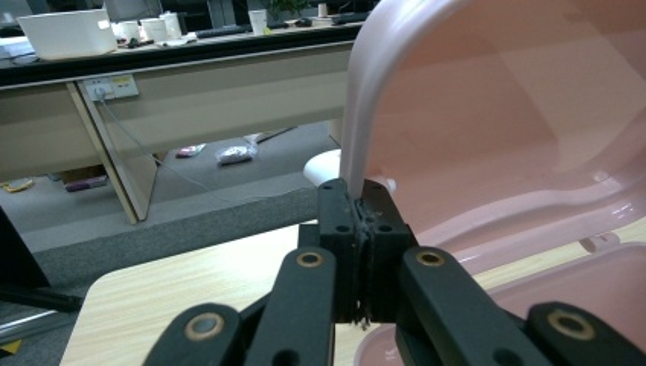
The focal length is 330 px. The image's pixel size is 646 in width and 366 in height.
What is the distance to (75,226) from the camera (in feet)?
5.237

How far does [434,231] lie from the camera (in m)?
0.191

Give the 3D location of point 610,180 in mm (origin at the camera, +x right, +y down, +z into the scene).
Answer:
(183, -2, 208)

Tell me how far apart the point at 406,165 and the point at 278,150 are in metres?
2.023

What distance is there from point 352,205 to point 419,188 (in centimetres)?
9.4

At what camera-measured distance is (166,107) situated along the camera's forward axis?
1399 millimetres

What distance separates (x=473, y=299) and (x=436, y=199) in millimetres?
134

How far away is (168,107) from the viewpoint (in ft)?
4.596

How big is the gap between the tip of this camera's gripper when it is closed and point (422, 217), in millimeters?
89

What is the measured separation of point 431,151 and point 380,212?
10.0 centimetres

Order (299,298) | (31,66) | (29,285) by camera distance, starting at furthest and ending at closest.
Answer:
(29,285) → (31,66) → (299,298)

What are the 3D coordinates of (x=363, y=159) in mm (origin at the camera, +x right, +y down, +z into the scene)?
(12, -7, 99)

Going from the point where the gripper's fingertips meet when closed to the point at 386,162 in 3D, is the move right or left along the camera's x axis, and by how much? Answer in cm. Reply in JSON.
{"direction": "right", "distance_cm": 2.3}

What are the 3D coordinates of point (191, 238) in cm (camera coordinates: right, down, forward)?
(-57.9, 24.2, 145.5)

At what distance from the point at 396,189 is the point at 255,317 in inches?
4.92

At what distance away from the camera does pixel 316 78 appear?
1.532 m

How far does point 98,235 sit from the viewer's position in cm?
152.1

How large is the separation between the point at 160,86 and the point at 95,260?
78.1 centimetres

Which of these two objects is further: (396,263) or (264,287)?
(264,287)

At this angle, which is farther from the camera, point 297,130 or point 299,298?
point 297,130

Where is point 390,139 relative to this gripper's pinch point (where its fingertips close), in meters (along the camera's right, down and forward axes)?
(0.024, -0.029, 0.051)

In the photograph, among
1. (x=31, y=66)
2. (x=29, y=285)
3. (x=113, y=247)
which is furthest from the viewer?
(x=113, y=247)

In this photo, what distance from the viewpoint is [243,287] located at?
1.212 feet

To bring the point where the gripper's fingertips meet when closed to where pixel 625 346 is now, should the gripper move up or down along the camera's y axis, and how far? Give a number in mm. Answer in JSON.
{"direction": "down", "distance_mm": 17}

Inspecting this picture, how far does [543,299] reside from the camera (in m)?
0.205

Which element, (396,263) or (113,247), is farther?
(113,247)

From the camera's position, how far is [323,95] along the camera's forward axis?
1.584m
